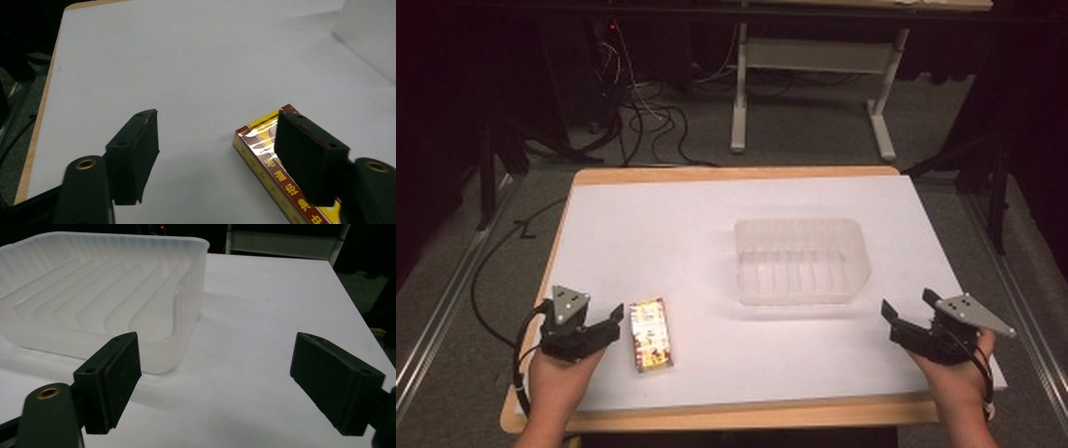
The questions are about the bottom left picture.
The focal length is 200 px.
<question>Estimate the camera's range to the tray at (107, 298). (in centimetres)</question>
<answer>21.5 centimetres</answer>
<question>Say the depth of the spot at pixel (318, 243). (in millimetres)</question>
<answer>1445 millimetres</answer>
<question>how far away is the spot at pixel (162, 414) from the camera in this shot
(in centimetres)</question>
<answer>17.5 centimetres</answer>
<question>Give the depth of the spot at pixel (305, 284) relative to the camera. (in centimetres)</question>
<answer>33.4 centimetres</answer>
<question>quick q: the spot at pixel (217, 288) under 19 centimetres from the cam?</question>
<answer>No</answer>
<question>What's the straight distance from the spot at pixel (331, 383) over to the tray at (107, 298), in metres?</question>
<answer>0.210 metres</answer>
